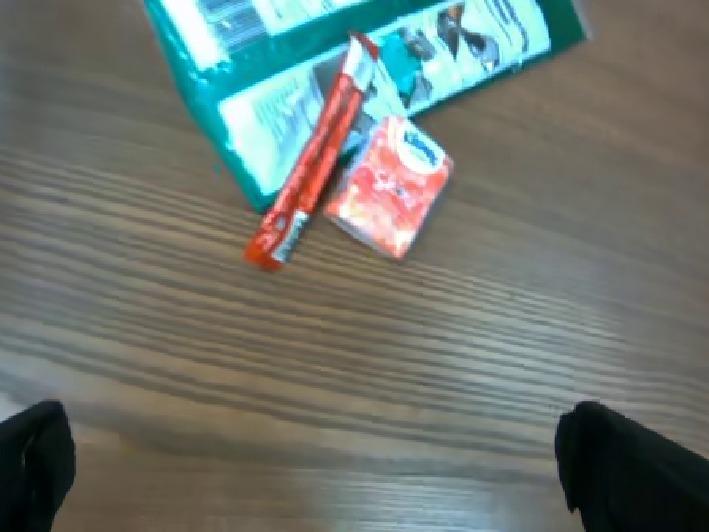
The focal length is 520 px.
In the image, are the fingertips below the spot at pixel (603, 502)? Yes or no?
No.

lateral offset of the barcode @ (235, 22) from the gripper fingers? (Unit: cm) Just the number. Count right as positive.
-5.0

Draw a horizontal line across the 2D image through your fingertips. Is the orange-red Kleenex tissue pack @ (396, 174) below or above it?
Above.

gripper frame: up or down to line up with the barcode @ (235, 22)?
up

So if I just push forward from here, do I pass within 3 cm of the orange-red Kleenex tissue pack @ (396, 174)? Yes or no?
No.

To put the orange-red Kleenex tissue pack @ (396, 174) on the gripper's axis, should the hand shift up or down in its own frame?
down

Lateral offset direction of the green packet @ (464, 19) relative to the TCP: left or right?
right

